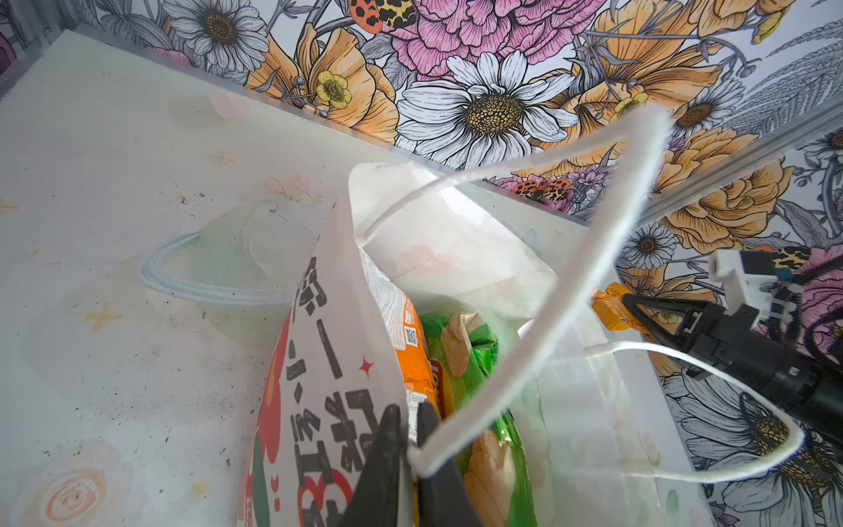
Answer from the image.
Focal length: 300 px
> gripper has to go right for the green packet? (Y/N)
Y
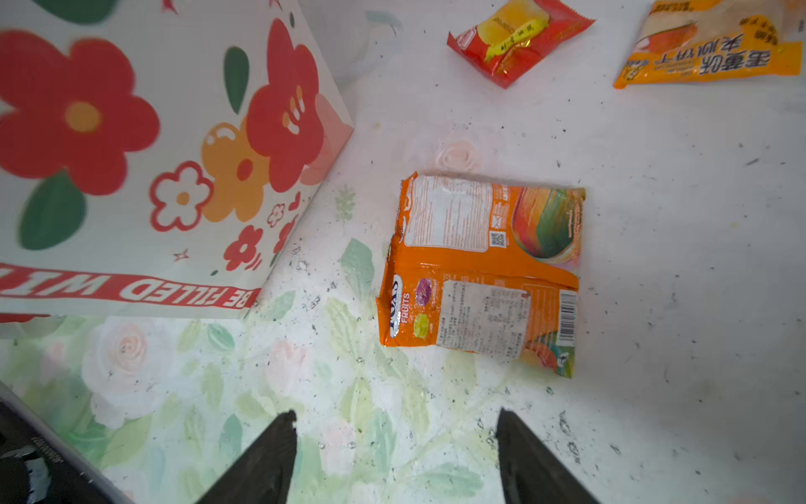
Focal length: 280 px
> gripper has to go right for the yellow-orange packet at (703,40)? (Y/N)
Y
